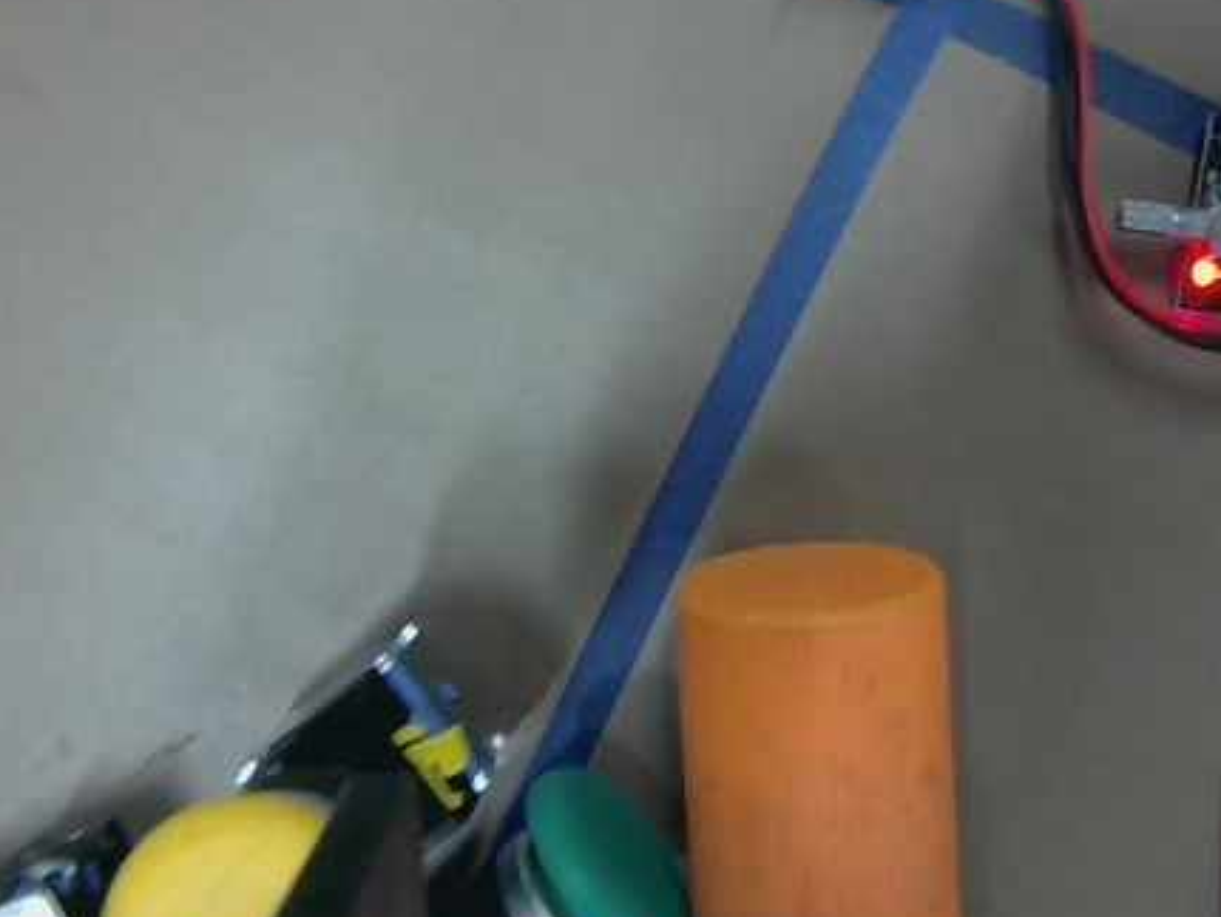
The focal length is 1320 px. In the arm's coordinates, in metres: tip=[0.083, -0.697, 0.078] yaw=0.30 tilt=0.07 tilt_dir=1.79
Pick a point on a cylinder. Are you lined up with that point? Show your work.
Cylinder: at (810, 645)
Spot straight below the gripper: (788, 678)
Offset right in the image ≈ 0.004 m
Offset up in the image ≈ 0.005 m
Image right, in the arm's axes = (cos(yaw), sin(yaw)) = (cos(0.30), sin(0.30)) = (0.955, 0.296)
Image up, in the arm's axes = (-sin(yaw), cos(yaw)) = (-0.296, 0.955)
Move = offset right * image right + offset up * image up = 0.004 * (0.955, 0.296) + 0.005 * (-0.296, 0.955) = (0.002, 0.006) m
New position = tip + move = (0.083, -0.697) + (0.002, 0.006) = (0.085, -0.691) m
Distance to move = sqrt(0.002^2 + 0.006^2) = 0.006 m
Lined up (within 0.02 m)? 0.006 < 0.02, so yes
